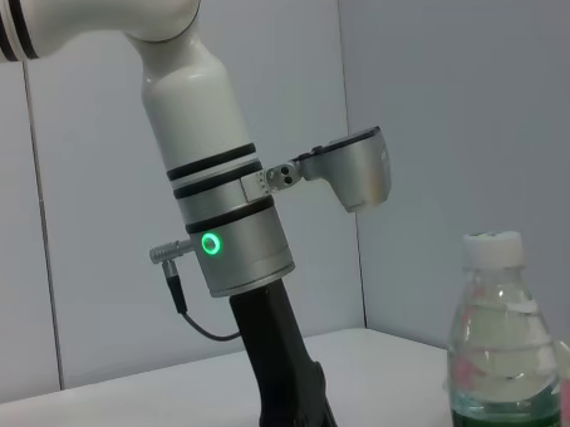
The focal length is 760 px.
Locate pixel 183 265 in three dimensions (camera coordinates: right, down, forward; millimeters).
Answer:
(-121, 62, 905)

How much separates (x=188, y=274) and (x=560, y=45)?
0.479 metres

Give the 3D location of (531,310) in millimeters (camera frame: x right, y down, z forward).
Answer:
(136, 54, 425)

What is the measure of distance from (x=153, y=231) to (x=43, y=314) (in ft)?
0.499

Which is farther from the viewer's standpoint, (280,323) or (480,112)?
(480,112)

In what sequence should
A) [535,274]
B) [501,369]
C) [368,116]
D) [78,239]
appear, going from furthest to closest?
[368,116]
[78,239]
[535,274]
[501,369]

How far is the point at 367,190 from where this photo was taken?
1.488 ft

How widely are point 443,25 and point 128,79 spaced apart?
1.158ft

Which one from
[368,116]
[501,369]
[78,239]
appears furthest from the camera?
[368,116]

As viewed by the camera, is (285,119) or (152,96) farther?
(285,119)

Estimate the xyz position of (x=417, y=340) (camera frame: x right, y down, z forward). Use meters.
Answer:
(0.160, 0.154, 0.925)

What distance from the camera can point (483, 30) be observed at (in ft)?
2.483

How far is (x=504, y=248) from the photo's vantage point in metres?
0.415

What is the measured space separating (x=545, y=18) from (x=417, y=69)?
18.8 centimetres

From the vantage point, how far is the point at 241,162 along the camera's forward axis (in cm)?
45.9

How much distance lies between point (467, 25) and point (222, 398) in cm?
44.9

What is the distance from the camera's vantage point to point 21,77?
81.7 centimetres

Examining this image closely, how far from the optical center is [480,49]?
764mm

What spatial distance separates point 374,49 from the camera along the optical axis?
0.920 meters

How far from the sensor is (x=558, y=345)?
25.07 inches

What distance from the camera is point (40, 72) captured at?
2.694ft

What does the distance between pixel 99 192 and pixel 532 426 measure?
0.576 m

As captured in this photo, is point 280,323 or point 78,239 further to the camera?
point 78,239
